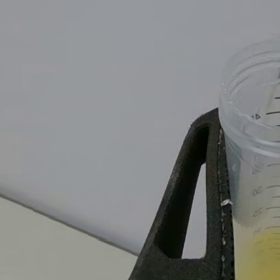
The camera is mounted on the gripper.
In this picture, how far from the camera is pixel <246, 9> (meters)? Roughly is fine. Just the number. 0.36
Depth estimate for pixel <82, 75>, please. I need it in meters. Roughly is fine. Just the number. 0.46
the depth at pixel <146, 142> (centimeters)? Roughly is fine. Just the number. 47
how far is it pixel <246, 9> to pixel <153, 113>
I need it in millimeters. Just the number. 143
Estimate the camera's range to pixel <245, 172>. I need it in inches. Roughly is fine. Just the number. 4
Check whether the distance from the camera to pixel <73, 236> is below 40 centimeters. Nope.
